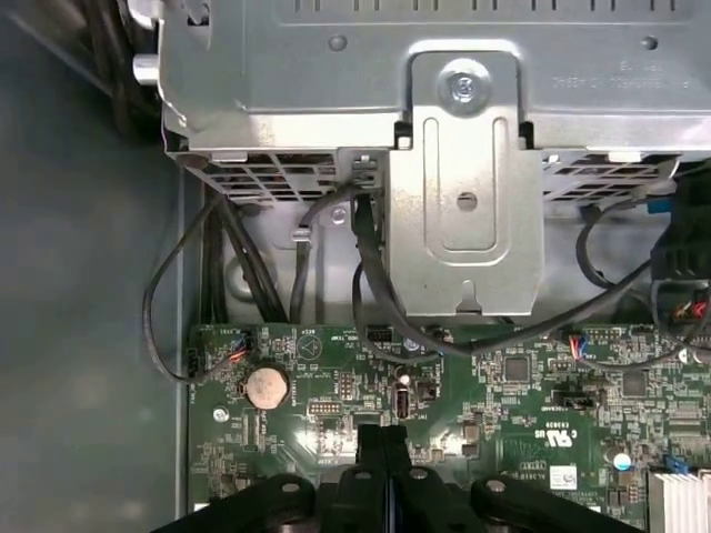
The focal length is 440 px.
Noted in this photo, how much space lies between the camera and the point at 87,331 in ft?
0.457

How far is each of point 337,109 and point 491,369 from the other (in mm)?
145

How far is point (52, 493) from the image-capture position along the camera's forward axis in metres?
0.122

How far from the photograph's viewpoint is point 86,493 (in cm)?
13.9

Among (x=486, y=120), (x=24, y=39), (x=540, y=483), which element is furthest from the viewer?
(x=540, y=483)

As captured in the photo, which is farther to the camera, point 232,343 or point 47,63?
point 232,343

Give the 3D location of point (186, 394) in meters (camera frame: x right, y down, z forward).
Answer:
(-0.082, 0.061, 0.217)

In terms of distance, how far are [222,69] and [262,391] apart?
14.2 centimetres

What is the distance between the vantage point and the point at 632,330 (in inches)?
8.52

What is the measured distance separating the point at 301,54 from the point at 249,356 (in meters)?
0.140

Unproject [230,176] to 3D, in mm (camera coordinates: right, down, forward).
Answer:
(-49, -39, 178)

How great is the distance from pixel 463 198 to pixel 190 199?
0.459 feet

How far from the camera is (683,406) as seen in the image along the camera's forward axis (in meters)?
0.214

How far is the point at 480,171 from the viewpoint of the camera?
0.138 meters

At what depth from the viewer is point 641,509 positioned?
0.213 meters

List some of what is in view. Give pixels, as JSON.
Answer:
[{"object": "black cables", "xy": [373, 267]}]

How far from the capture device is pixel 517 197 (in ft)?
0.452

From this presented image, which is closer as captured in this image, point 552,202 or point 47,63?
point 47,63
